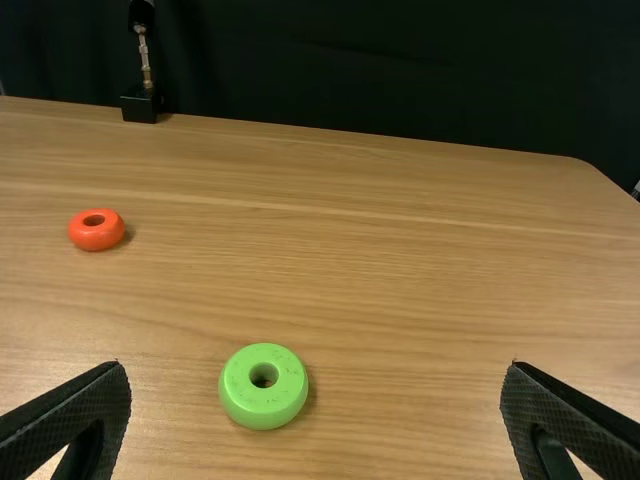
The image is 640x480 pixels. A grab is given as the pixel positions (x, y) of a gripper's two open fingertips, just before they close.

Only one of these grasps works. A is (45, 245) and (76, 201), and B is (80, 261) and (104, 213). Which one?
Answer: B

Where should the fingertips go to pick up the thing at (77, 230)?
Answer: [[57, 244], [138, 227]]

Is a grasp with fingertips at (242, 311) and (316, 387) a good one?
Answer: No

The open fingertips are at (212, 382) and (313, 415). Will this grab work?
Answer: Yes

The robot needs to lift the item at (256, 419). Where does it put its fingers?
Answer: [[202, 391], [323, 393]]

